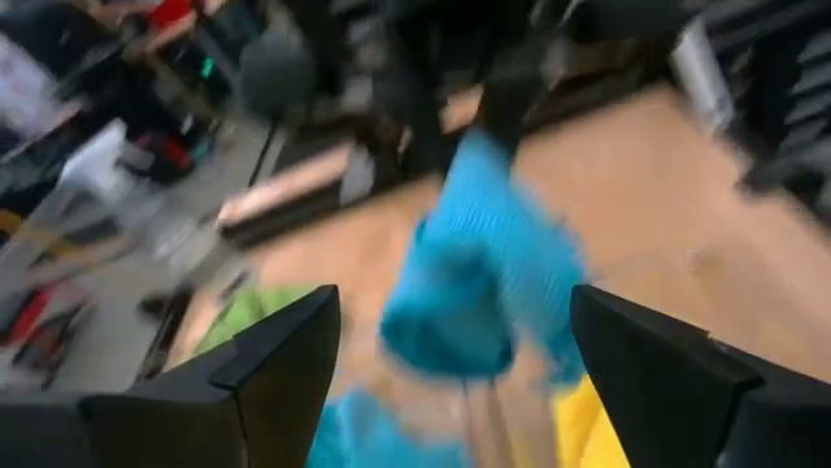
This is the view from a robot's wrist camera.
How far is the blue towel at x=491, y=273 from my fingertips (cm)?
Close to 3.6cm.

Where does the yellow cloth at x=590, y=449 sit relative to the end effector, in its frame, along all three axes (cm)?
8.6cm right, 13.5cm down and 8.3cm forward to reach the yellow cloth.

